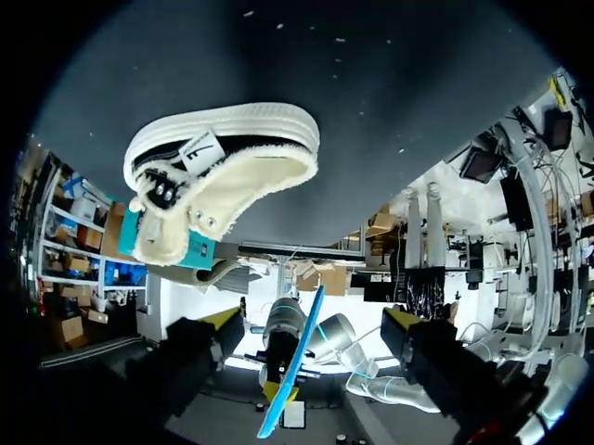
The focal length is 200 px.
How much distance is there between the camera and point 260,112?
0.437 ft

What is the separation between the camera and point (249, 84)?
114 millimetres

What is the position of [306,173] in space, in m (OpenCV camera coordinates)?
(-0.002, -0.056, 0.167)

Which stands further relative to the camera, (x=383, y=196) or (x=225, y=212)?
(x=383, y=196)

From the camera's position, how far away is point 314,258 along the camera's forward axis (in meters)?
1.461

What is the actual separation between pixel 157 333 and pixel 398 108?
450.8cm

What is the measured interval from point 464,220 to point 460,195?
892 millimetres

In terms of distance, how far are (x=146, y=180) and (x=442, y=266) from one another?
1.771 metres

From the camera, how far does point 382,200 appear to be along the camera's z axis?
0.312 m

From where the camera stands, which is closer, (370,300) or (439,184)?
(439,184)

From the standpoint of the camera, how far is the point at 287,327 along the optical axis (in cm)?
37.7

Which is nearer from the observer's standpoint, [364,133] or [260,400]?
[364,133]

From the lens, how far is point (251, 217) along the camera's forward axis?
47.0 cm

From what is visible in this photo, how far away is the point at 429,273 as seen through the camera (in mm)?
1410

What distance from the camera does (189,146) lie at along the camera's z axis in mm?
129

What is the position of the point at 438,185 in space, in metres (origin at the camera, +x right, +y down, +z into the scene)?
(1.214, -0.479, 1.498)

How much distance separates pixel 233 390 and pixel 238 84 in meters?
3.921

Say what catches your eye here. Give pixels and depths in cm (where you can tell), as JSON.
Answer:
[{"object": "shoe", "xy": [224, 177]}, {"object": "insole", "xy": [290, 372]}, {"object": "shoebox", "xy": [200, 251], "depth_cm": 59.9}]
